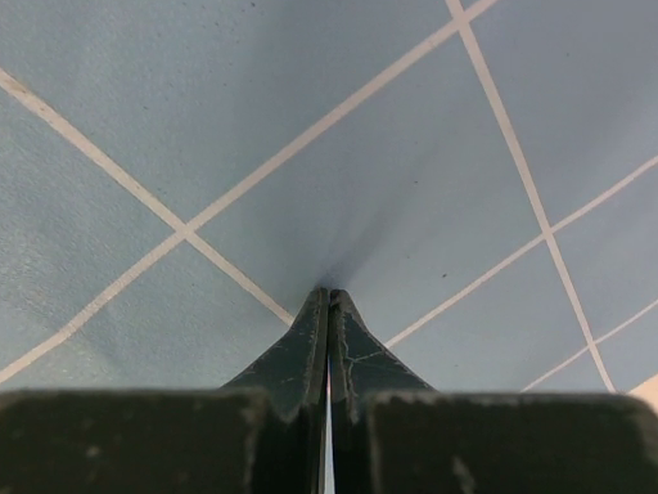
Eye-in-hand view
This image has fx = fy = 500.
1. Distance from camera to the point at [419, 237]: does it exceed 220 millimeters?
No
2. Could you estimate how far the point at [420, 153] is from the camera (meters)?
Approx. 0.132 meters
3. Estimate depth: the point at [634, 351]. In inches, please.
Approx. 9.3 inches
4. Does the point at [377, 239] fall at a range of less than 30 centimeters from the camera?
Yes
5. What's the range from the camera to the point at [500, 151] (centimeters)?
Approx. 13.9 centimeters
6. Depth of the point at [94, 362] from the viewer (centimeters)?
Approx. 13.9 centimeters
